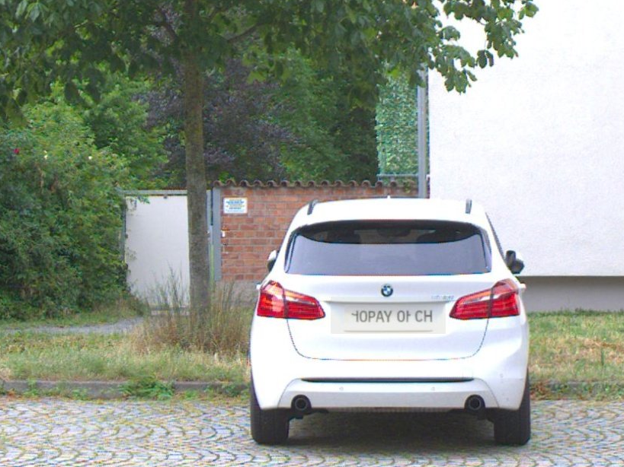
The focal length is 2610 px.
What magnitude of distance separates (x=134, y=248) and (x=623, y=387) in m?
13.1

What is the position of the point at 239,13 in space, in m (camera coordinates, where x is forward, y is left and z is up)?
(22.07, 0.61, 1.85)

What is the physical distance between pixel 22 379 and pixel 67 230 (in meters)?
10.1

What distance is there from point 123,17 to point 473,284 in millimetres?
5201

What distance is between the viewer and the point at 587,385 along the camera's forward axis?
1984cm

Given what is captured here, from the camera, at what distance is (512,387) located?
52.9 feet

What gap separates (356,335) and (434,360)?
20.1 inches

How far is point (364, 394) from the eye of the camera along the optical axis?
1612 centimetres

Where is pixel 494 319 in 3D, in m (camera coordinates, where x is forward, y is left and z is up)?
(16.14, -1.13, -0.52)

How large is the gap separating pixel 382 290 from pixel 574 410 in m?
3.06

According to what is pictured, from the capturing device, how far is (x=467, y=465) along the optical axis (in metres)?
15.7

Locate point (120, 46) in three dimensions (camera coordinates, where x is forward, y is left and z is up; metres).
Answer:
(21.52, 1.58, 1.54)

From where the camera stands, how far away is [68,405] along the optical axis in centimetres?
1939

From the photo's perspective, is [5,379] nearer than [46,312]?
Yes

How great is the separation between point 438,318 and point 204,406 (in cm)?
344

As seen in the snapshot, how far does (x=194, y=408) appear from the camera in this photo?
18.9m

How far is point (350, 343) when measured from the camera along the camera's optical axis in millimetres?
16154

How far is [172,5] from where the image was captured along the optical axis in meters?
22.1

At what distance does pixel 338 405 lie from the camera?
53.1ft
